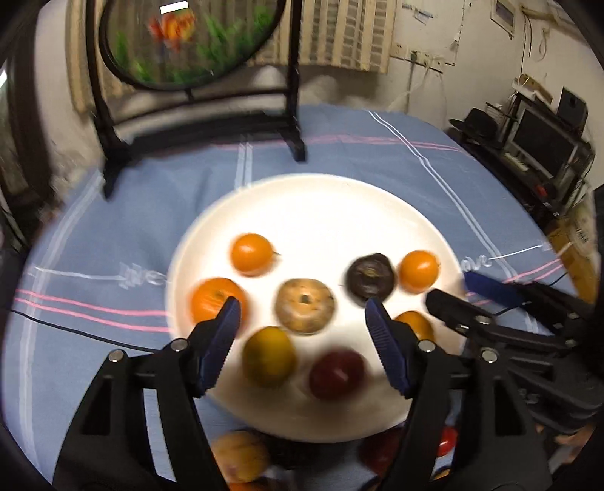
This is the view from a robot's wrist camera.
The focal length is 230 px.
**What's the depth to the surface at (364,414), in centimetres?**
That's 11.7 centimetres.

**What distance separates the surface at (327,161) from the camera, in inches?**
Maybe 13.7 inches.

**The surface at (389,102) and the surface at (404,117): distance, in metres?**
~0.561 metres

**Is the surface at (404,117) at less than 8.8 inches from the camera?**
Nope

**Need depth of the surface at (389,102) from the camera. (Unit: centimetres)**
93.5 centimetres or so.

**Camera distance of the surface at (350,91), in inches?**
Roughly 34.9 inches from the viewpoint.

